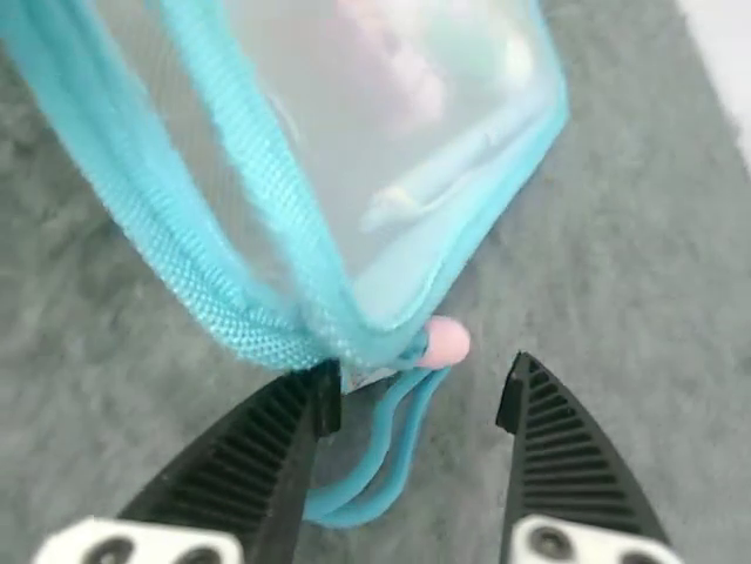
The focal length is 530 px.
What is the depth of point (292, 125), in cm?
17.3
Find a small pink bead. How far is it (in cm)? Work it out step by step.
Location: (450, 340)
Endpoints: (441, 367), (451, 318)
Apparent size = √((451 − 441)² + (367 − 318)²) = 50 px
Physical size ≈ 1.8 cm
Distance = focal length × physical size ÷ apparent size = 530 × 1.8 ÷ 50 = 19.1 cm
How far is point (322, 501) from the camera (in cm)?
17.5
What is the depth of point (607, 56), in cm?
30.8
